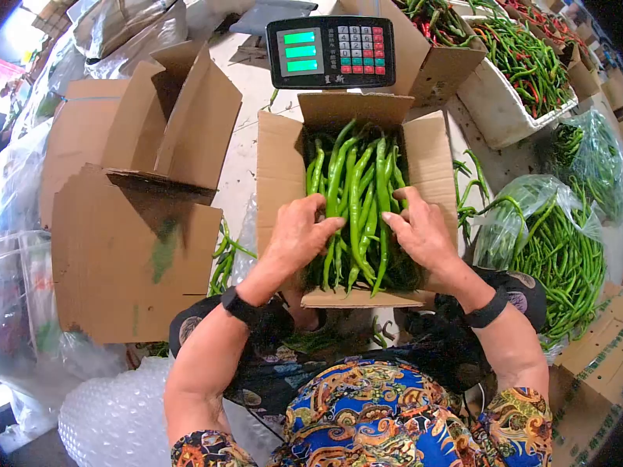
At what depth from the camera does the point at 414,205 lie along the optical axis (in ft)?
0.960

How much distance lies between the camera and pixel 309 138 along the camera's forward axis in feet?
1.313

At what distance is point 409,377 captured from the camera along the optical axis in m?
0.324

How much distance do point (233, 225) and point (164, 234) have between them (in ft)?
0.741

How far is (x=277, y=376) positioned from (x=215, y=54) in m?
1.098

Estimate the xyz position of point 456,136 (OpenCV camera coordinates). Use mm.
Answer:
(494, -328, 655)

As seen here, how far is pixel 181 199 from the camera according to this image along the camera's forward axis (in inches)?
23.88

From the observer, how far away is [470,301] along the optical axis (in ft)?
0.767

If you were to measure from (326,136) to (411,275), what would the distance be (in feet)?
0.899

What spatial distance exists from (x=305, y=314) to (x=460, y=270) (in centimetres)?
44.9

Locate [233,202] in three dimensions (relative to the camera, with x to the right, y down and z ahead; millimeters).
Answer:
(-249, -99, 732)

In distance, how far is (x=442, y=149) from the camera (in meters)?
0.314

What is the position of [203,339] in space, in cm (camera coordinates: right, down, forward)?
(-11.6, 11.5, 22.2)

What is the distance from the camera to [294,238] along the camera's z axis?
0.275 meters

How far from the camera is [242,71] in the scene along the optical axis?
0.733 meters

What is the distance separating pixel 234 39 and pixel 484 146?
1.062 m

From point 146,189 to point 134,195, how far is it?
0.040m

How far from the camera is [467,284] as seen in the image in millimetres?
232
